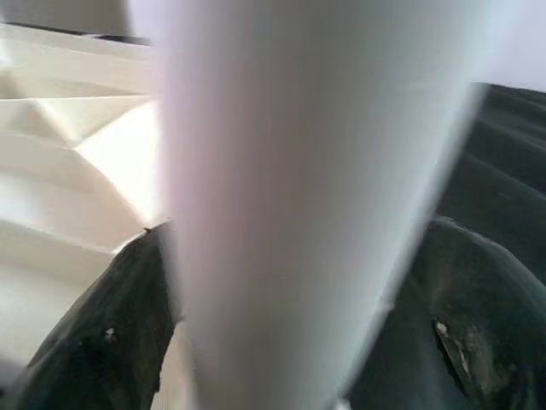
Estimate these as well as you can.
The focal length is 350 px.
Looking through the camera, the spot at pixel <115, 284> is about 0.063 m away.
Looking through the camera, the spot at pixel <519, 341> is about 0.061 m away.
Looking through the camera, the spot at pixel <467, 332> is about 0.070 m away.
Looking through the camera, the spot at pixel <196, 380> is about 0.071 m away.
